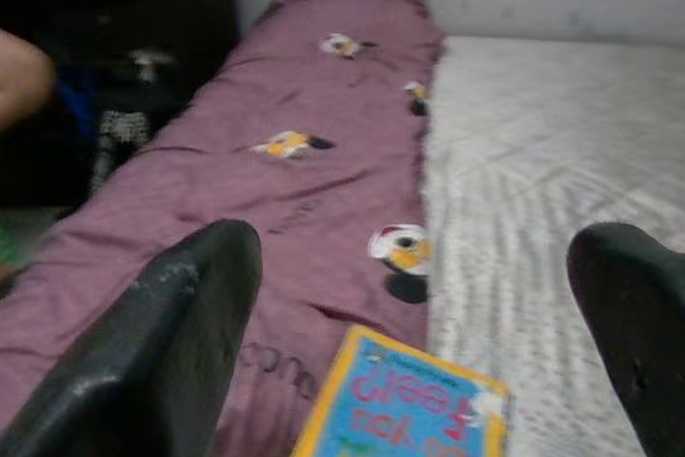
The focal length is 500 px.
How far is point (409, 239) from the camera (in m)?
0.63
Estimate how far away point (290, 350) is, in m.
0.44
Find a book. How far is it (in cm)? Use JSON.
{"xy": [404, 434], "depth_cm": 40.6}
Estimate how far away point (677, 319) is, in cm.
6.7
